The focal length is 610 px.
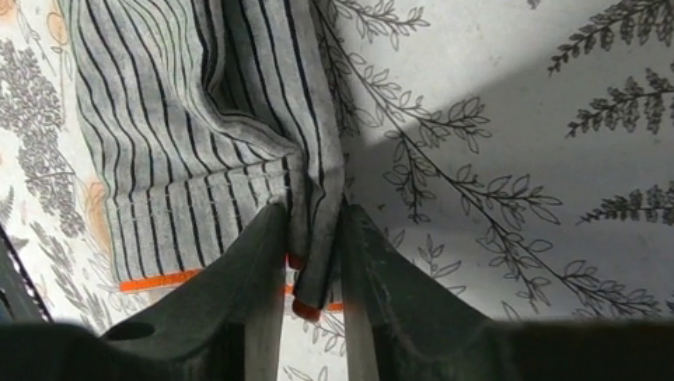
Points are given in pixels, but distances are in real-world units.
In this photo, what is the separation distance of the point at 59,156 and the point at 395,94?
16.3 centimetres

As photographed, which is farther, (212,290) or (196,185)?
(196,185)

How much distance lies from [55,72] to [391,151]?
0.14 meters

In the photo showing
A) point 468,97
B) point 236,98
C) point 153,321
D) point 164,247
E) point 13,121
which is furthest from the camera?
point 13,121

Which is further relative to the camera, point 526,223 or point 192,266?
point 192,266

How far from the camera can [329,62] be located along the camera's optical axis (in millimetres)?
142

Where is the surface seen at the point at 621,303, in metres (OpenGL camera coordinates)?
(0.056, -0.022, -0.124)

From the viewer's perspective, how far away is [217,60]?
14.4 cm

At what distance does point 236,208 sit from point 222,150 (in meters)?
0.01

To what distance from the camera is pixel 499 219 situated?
132 mm

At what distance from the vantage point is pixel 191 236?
16.6 centimetres

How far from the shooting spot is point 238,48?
0.474 feet

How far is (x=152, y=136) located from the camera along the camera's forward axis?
6.64 inches

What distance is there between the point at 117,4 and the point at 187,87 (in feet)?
0.12

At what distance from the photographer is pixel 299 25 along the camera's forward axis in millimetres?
133

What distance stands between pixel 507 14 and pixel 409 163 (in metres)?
0.04

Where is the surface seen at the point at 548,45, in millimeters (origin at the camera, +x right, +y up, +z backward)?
(39, 27, -111)

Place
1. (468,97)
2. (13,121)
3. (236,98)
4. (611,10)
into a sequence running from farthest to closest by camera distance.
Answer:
(13,121), (236,98), (468,97), (611,10)

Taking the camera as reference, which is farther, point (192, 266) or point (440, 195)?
point (192, 266)

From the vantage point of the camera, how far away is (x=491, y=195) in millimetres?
131

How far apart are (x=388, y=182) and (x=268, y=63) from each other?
4.0cm

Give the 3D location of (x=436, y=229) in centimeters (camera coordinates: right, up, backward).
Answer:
(2.3, -0.9, -14.3)

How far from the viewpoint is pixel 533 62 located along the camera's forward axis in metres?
0.11
